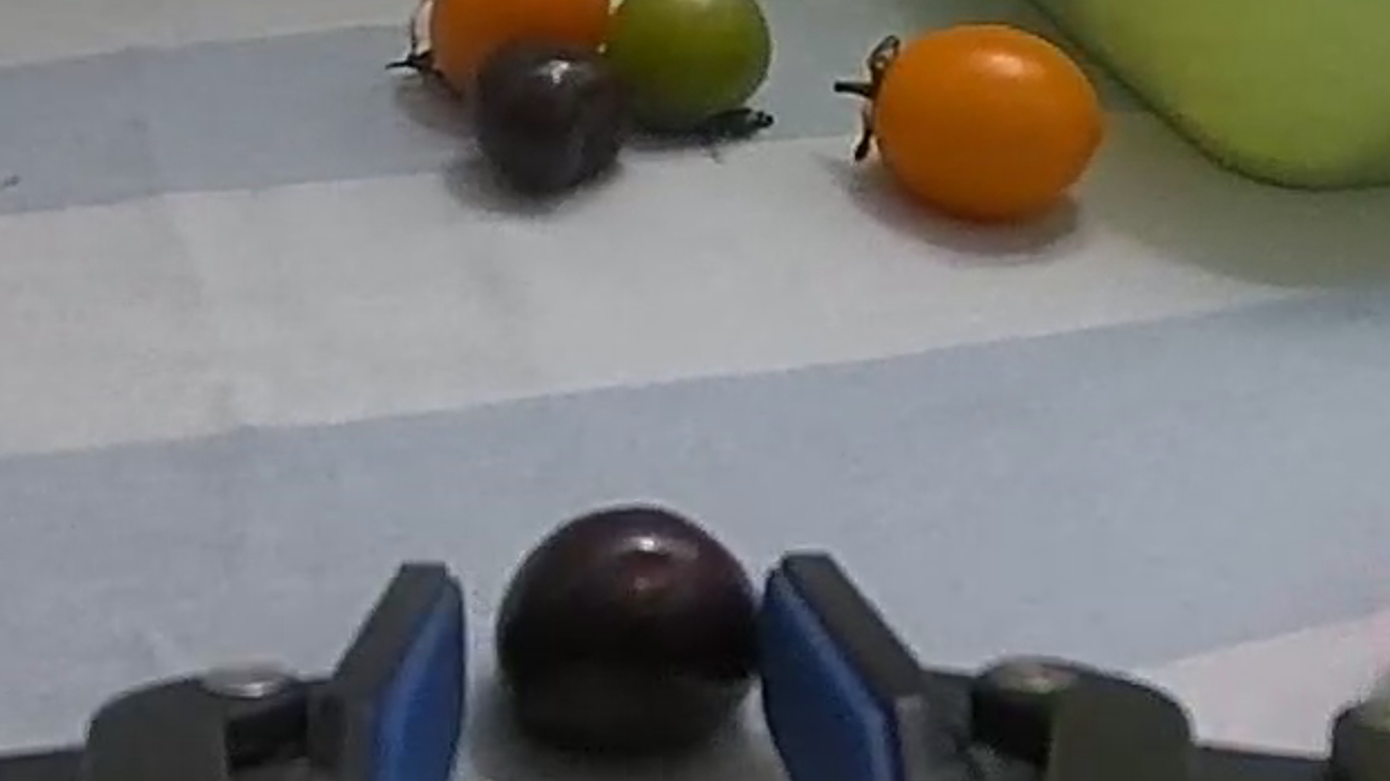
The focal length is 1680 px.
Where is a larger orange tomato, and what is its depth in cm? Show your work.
Location: (990, 119)
Endpoints: (860, 126), (1104, 126)
Apparent size = 1104 - 860 = 244 px
Physical size ~ 3.9 cm
Distance = focal length * physical size / apparent size = 1680 * 3.9 / 244 = 26.9 cm
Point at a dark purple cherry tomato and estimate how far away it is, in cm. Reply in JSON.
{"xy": [627, 629], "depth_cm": 14.9}
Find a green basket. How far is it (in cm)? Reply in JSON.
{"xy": [1377, 48], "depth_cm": 25.5}
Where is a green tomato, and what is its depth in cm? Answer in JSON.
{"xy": [688, 48], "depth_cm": 27.8}
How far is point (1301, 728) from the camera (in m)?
0.17
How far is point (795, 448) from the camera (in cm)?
21.6
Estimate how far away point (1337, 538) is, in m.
0.20
